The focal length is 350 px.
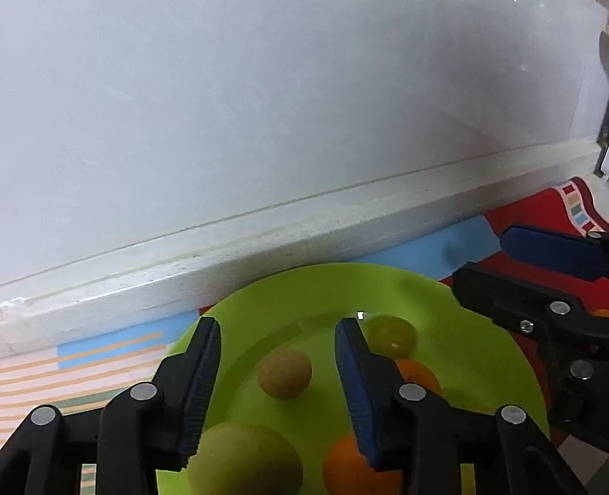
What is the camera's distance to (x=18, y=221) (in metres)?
0.144

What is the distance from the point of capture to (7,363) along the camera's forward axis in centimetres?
16.9

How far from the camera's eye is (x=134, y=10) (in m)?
0.112

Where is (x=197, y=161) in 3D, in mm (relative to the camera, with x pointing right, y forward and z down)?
(-56, 174, -45)

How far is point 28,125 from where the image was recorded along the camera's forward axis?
0.391 ft

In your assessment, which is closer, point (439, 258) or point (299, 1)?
point (299, 1)

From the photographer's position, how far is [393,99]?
0.651 feet

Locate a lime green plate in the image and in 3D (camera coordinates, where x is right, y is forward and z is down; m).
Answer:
[315,296], at (0.007, 0.217, 0.030)

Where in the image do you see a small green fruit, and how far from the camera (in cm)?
(390,335), 18.6 cm

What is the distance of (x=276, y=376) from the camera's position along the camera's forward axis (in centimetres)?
16.6

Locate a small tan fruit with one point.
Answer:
(284,373)

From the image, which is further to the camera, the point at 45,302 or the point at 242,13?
the point at 45,302

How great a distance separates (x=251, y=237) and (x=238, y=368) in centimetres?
8.0

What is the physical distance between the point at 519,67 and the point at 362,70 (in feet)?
0.534

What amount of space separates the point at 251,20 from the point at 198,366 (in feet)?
0.484

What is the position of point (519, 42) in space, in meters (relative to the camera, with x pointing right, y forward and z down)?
(0.178, 0.206, -0.162)

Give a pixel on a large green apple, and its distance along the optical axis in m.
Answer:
(244, 472), 0.112 m

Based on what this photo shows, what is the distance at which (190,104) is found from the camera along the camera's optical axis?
15.3cm

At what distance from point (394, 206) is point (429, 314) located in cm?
8.1

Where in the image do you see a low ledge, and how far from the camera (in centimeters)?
[190, 273], 20.3 centimeters

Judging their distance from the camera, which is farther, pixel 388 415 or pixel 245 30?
pixel 245 30

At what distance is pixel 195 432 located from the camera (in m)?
0.079
